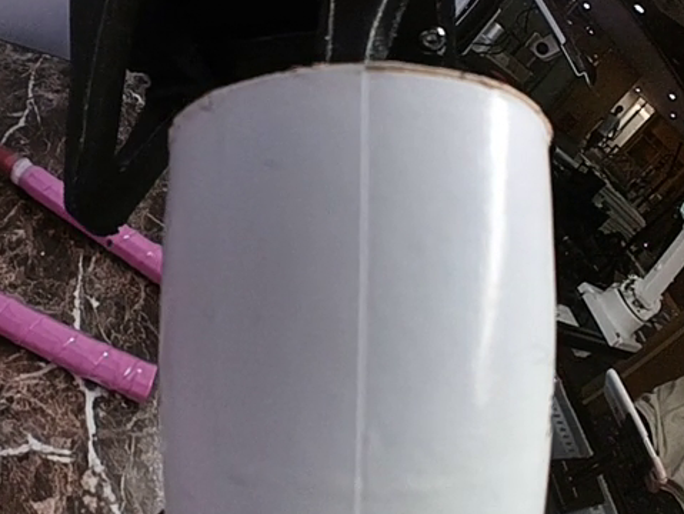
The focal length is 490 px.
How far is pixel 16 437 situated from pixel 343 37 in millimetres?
296

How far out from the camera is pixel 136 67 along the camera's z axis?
0.128m

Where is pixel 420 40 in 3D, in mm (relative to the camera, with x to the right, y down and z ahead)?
(20, -55, 117)

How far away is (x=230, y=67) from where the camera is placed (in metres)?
0.144

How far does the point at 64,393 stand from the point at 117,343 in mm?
59

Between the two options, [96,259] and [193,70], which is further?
[96,259]

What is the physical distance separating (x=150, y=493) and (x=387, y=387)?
0.290m

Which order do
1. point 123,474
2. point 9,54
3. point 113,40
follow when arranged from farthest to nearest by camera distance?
point 9,54, point 123,474, point 113,40

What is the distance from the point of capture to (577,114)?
3.771 m

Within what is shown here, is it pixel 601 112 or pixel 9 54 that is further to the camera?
pixel 601 112

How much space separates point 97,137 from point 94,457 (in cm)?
24.7

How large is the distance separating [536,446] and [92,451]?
0.295 metres

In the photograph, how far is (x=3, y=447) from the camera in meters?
0.230

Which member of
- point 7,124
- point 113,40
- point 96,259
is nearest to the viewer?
point 113,40

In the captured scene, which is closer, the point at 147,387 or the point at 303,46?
the point at 303,46

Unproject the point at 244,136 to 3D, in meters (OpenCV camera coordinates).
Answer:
(-0.011, -0.013, 0.052)

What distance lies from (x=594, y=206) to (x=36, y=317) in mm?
3945

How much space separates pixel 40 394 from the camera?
268mm

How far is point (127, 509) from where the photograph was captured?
0.834 ft

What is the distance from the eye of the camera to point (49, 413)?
264 mm

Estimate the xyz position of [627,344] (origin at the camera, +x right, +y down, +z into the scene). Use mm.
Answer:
(593, 180, 888)

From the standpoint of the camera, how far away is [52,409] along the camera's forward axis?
26.7 centimetres

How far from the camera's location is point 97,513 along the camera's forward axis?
0.790 feet
